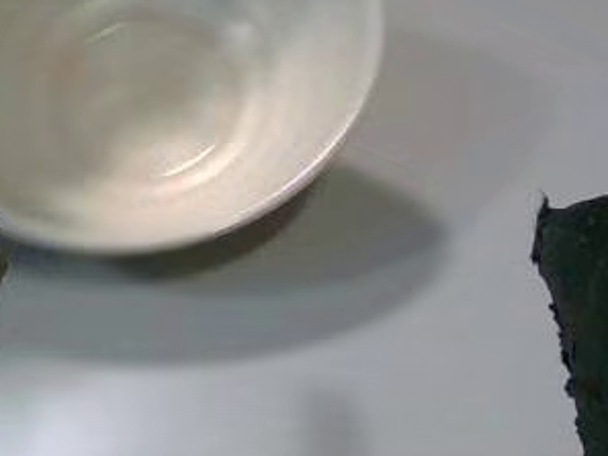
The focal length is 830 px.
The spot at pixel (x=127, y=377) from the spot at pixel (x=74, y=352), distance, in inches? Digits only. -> 0.8
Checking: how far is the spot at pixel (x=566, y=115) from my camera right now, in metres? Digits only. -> 0.339
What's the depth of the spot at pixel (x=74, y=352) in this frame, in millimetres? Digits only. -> 244
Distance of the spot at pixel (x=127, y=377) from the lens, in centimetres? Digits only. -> 23.9
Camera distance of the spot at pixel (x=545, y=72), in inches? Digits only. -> 14.3
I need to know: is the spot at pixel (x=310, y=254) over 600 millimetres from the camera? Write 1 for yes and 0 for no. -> 0
